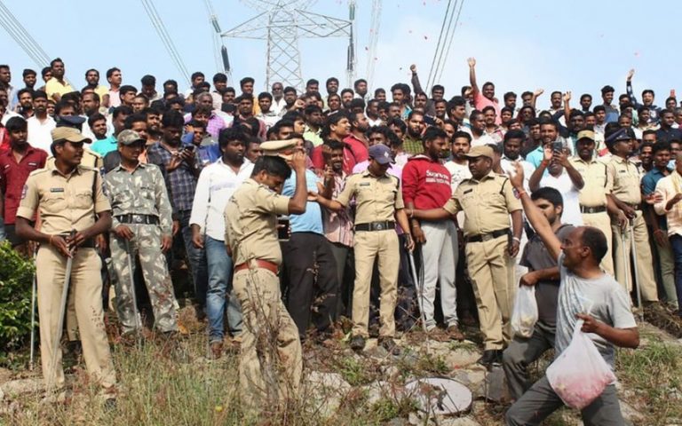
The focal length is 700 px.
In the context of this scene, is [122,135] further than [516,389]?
Yes

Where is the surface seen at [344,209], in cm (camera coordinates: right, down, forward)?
(4, -4, 745)

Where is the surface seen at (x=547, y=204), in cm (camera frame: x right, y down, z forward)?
(167, -7, 570)

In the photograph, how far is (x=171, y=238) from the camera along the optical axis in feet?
22.3

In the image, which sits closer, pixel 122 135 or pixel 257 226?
pixel 257 226

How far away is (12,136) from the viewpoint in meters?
7.48

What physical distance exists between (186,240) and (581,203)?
15.1 ft

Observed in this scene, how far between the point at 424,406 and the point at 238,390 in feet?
4.86

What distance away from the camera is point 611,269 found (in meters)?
8.34

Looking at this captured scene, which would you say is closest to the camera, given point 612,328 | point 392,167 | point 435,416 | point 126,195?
point 612,328

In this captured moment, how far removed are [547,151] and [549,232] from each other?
1.82 metres

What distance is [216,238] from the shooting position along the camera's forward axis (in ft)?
22.4

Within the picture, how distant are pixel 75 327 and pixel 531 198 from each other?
13.4 ft

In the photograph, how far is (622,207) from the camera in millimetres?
8773

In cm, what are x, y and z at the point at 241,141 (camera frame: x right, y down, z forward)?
(-102, -73, 723)

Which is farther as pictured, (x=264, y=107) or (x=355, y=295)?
(x=264, y=107)

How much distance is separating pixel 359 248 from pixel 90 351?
274cm

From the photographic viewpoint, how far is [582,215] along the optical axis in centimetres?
830

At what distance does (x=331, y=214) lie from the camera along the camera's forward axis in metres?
7.50

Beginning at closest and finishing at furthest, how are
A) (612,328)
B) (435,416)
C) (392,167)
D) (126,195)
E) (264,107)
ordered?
(612,328)
(435,416)
(126,195)
(392,167)
(264,107)

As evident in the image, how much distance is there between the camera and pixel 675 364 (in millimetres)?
6723

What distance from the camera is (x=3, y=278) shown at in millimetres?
6586

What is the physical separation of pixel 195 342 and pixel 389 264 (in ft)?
6.86
